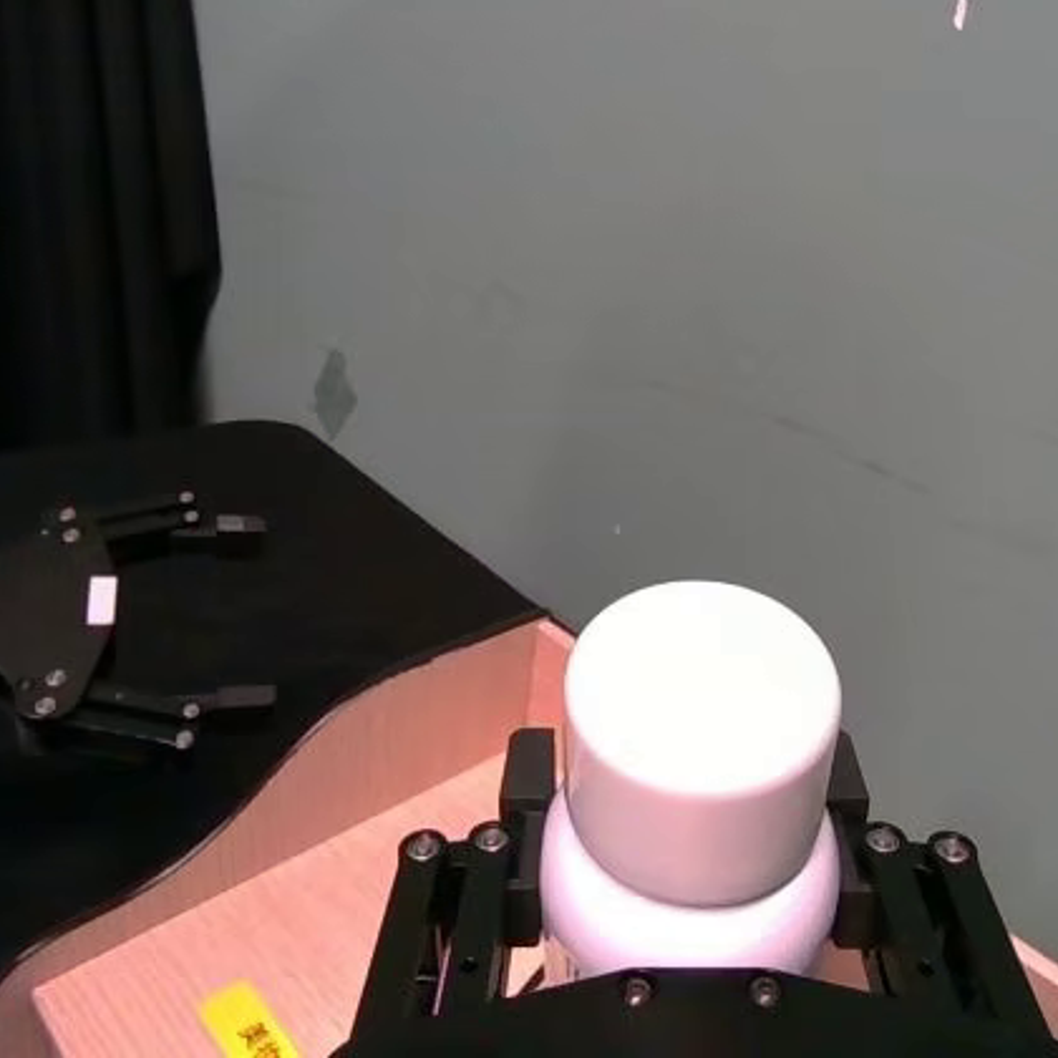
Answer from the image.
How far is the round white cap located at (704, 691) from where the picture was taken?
0.122 meters

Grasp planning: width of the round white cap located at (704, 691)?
0.031 meters

